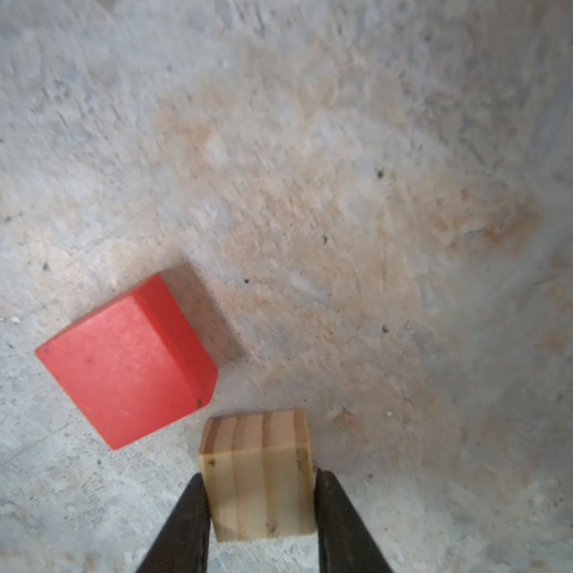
1. In the actual world, the tan cube at (254, 450) is how far from the red cube at (130, 363), in centimeters? Use a full sentence.
The segment joining the tan cube at (254, 450) and the red cube at (130, 363) has a length of 3.7 cm.
2. How broad is the tan cube at (254, 450), in centimeters? Tell me briefly.
The tan cube at (254, 450) has a width of 2.9 cm.
